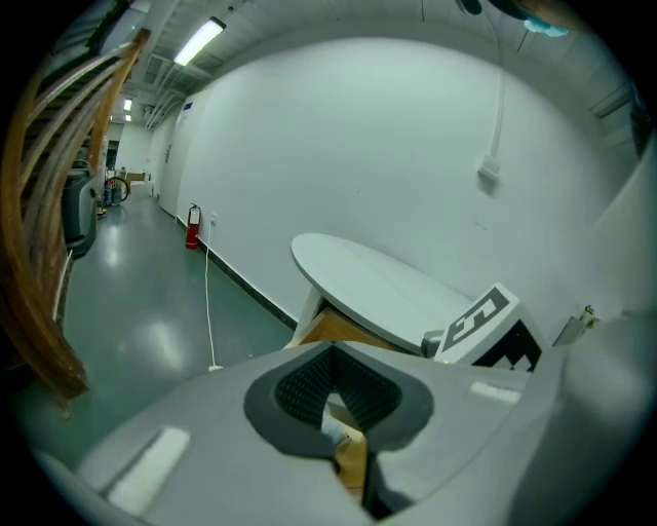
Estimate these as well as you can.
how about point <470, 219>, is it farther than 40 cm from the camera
Yes.
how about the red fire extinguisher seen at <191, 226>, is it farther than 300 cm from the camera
No.
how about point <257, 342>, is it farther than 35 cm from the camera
Yes.
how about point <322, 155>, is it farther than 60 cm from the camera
Yes.
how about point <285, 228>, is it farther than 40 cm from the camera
Yes.
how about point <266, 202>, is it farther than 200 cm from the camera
No.
